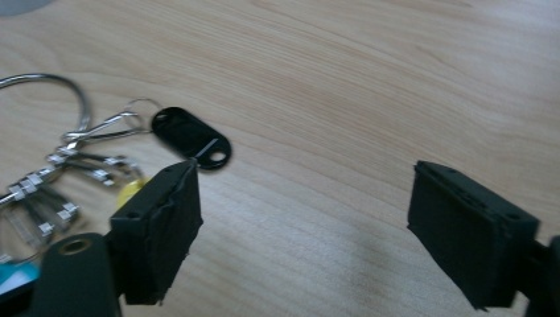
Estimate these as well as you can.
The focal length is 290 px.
Depth ordering question: the spot at (178,141) in front of the spot at (436,50) relative to the camera?
yes
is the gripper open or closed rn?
open
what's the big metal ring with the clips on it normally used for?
holding keys together
Tell me if the black tag at (192,138) is farther away than the spot at (293,21).
no
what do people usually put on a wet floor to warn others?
a yellow caution sign
What's the camera depth reading for the spot at (126,79)?
16.7 cm
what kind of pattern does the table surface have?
light wood grain
